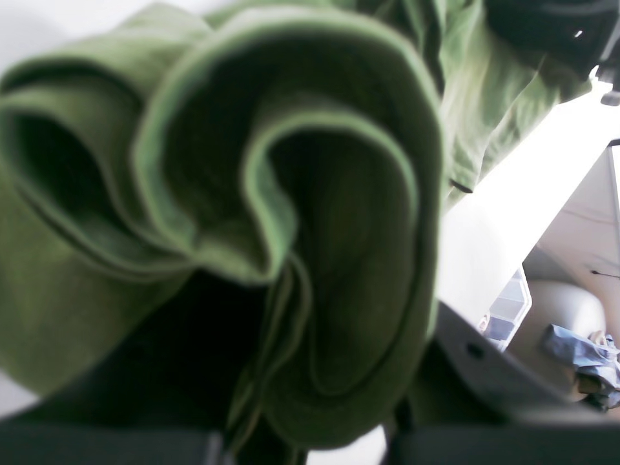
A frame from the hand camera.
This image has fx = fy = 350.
Nearer to camera: pixel (535, 214), or pixel (516, 26)?

Pixel (516, 26)

depth check: pixel (508, 20) beyond pixel (431, 19)? Yes or no?

Yes

Could you estimate how far pixel (496, 82) is from the camera, in cm?

~28.0 cm

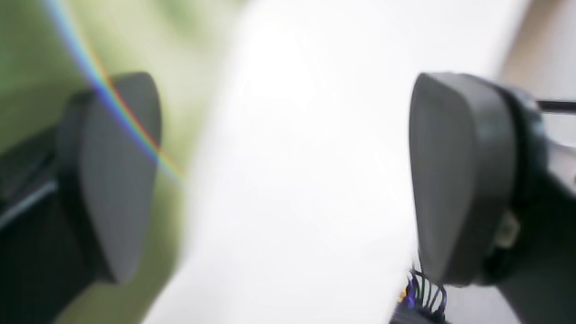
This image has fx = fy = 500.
Nearer to camera: pixel (451, 176), or pixel (308, 167)?

Pixel (451, 176)

depth check: pixel (359, 170) beyond pixel (463, 178)? Yes or no?

Yes

Could you estimate how far pixel (18, 308) is from the camera, in cm?

~7.7 cm

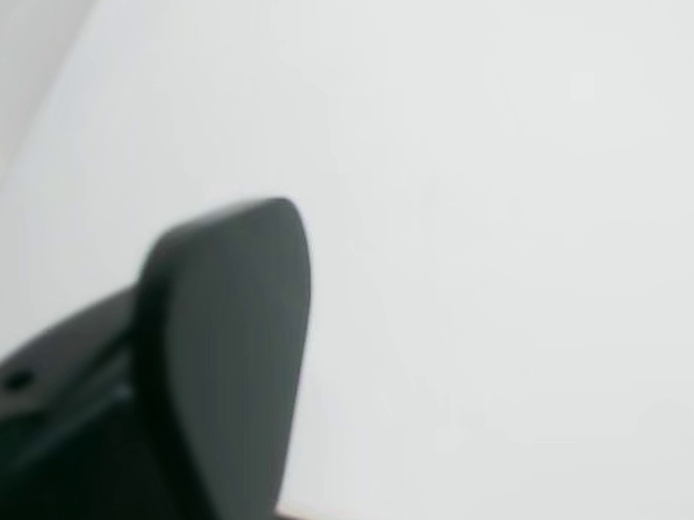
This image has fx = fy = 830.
Nearer to camera: pixel (458, 192), or pixel (341, 81)?

Pixel (458, 192)

depth check: pixel (265, 466) beyond pixel (50, 233)? Yes or no?

No

Could you estimate how far pixel (624, 14) is from the camera, in cm?

~27.0 cm

